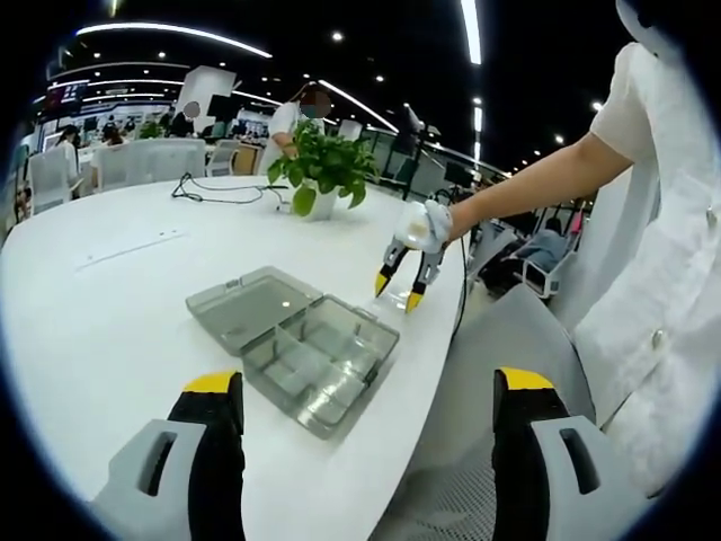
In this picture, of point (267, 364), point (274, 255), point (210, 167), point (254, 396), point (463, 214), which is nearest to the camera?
point (254, 396)

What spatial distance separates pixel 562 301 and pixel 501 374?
268.6cm

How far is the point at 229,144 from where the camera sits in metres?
2.229

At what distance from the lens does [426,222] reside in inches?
12.68

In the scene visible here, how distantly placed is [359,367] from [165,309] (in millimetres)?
284

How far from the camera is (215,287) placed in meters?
0.278

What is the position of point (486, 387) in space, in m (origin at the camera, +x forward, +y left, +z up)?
(0.250, -0.155, -0.152)

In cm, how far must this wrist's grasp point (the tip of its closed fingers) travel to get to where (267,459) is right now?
14.6

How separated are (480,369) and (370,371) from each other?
0.171m

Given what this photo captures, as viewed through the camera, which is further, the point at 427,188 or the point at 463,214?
the point at 427,188

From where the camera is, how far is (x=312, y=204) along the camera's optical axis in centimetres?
68.9

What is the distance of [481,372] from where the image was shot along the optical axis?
10.99 inches

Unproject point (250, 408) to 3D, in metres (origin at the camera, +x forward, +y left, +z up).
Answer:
(0.187, 0.114, -0.138)

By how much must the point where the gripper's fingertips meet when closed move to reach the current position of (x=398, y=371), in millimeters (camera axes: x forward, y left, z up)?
(183, -40, -79)

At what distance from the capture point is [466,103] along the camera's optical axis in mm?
3383

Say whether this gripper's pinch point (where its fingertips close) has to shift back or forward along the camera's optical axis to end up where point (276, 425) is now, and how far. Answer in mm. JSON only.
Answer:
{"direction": "forward", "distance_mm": 66}

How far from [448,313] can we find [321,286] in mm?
269

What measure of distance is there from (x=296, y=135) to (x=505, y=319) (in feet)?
2.550

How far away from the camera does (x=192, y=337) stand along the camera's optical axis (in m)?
0.227

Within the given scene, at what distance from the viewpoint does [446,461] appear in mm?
182

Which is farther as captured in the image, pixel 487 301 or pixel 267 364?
pixel 487 301

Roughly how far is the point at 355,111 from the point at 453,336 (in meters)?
5.992

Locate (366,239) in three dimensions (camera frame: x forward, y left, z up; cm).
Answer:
(73.4, -0.3, 9.3)

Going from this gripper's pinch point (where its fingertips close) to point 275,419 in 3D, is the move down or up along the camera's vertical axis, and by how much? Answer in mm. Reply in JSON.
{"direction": "down", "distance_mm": 89}

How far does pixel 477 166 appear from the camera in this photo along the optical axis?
4.851 m

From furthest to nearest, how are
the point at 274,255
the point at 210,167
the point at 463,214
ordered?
the point at 210,167 → the point at 274,255 → the point at 463,214

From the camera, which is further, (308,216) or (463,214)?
(308,216)
